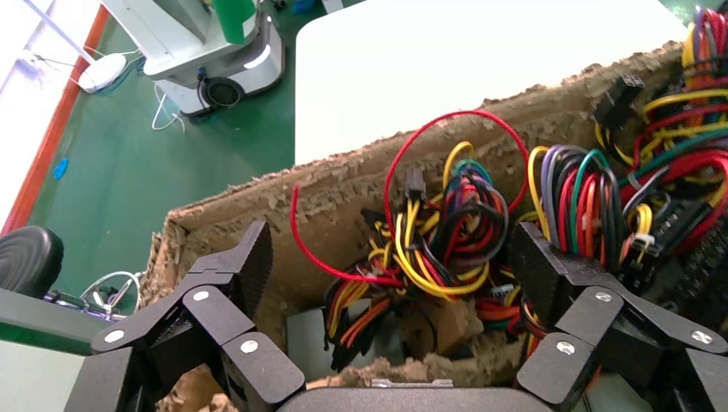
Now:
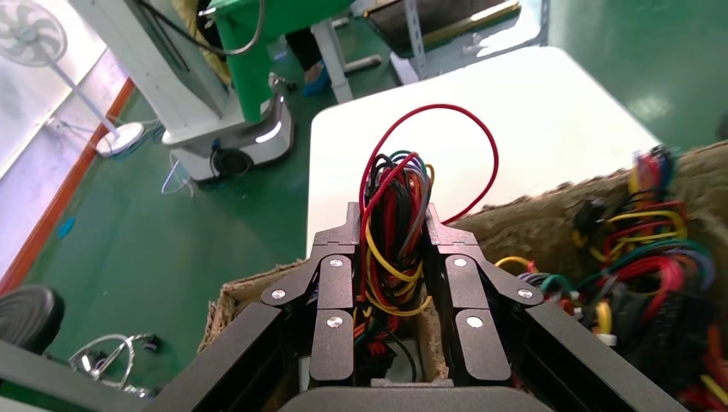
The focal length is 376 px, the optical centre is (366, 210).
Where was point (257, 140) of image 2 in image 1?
[246, 66]
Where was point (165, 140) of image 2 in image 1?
[147, 70]
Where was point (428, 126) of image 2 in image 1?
[426, 34]
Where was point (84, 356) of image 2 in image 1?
[95, 293]
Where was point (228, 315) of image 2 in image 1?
[176, 247]
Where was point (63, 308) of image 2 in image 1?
[61, 248]
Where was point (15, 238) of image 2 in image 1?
[11, 181]
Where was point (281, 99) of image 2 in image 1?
[268, 19]
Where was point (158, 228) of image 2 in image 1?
[153, 165]
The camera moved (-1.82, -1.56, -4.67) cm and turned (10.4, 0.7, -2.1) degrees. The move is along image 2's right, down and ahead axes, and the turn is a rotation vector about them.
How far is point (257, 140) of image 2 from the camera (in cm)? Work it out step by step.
Same point in image 1: (246, 66)
Lens distortion: small
Without the rotation = (246, 66) rotated by (-10.4, -0.7, 2.1) degrees = (251, 135)
Parallax in x = 251 - 257 = -6 px, too small to triangulate
Estimated depth ≈ 184.5 cm
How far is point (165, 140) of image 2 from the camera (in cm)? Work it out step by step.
Same point in image 1: (147, 70)
Lens distortion: small
Without the rotation = (147, 70) rotated by (-10.4, -0.7, 2.1) degrees = (156, 135)
Parallax in x = 156 - 165 = -9 px, too small to triangulate
Estimated depth ≈ 186.8 cm
